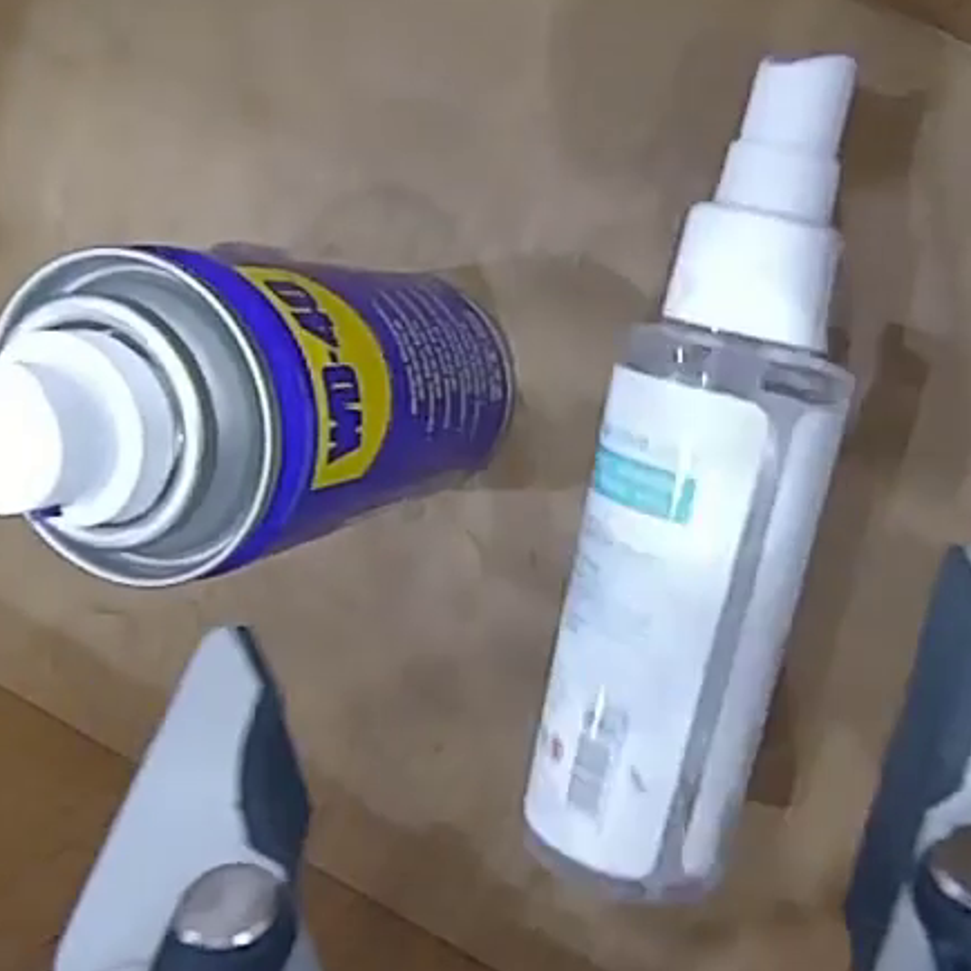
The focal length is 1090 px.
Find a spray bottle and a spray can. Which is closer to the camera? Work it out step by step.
Spray bottle: at (690, 517), depth ≈ 16.9 cm
Spray can: at (215, 406), depth ≈ 13.3 cm
Compare the depths: 13.3 < 16.9
Closer to the camera: spray can
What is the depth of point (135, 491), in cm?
12.6
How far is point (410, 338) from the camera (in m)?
0.182
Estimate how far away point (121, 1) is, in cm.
23.0
